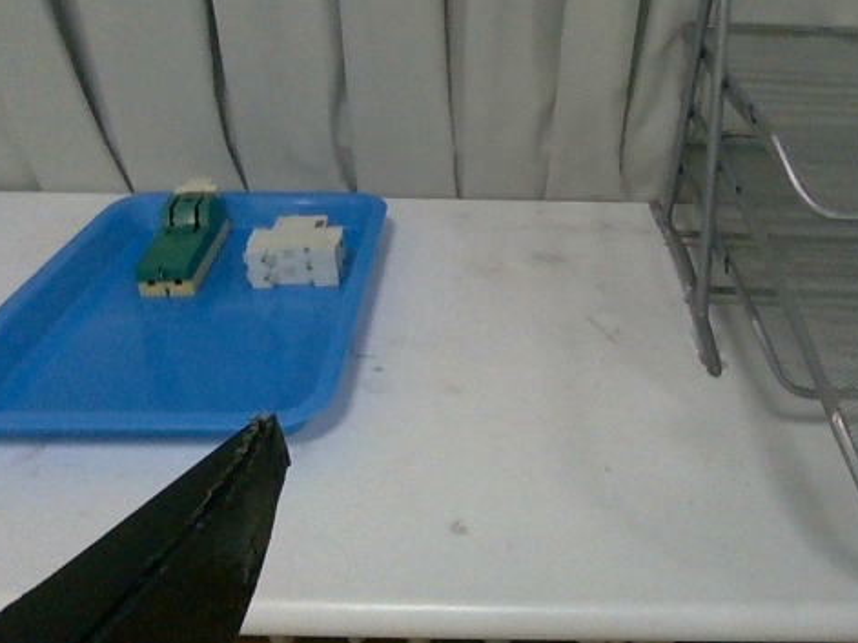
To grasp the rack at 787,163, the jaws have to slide right.
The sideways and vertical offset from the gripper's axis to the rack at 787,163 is 15.4 cm right and 8.3 cm down.
